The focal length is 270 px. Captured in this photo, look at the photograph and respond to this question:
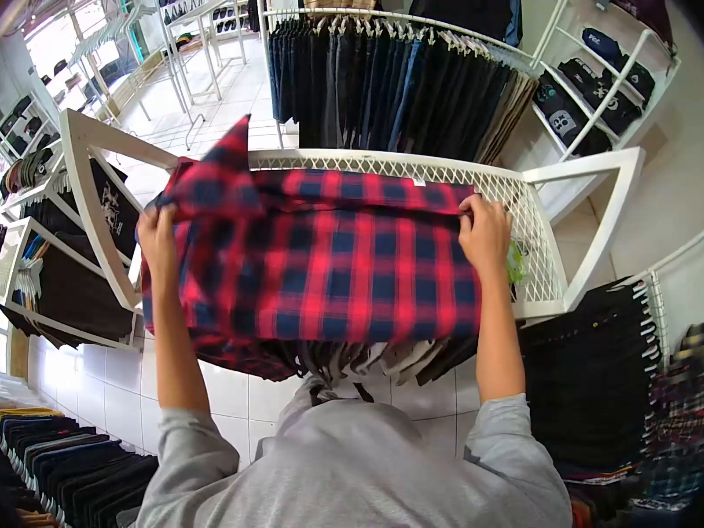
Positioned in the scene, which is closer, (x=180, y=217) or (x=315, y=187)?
(x=180, y=217)

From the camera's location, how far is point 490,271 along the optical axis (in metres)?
0.392

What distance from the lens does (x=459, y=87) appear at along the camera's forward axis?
1165 millimetres

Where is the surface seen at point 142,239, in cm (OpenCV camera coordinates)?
(-29.7, -3.4, 29.9)

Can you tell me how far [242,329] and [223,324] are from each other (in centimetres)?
3.6

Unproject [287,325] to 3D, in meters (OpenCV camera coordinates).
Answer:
(-0.106, 0.102, 0.435)

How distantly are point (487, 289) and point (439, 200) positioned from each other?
185mm

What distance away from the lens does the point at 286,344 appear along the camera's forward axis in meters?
0.610

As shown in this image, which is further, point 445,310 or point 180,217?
point 445,310

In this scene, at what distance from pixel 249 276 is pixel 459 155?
5.125ft

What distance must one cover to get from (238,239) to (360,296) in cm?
24.1

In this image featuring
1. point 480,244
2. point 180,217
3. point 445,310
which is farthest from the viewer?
point 445,310

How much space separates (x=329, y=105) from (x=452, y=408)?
181.4 cm

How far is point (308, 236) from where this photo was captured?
0.484 m

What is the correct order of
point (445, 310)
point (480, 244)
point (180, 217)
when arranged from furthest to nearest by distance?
point (445, 310)
point (480, 244)
point (180, 217)

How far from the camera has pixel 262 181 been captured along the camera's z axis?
50.4cm

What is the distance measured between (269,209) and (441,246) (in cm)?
33.0

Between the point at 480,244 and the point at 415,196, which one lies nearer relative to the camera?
the point at 480,244

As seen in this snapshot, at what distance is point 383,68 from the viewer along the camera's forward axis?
1.082 metres

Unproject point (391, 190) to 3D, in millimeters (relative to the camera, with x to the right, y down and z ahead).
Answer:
(72, -135, 482)

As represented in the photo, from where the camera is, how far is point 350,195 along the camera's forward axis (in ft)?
1.571

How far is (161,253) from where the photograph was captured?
29.4 cm

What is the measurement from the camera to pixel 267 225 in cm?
47.9
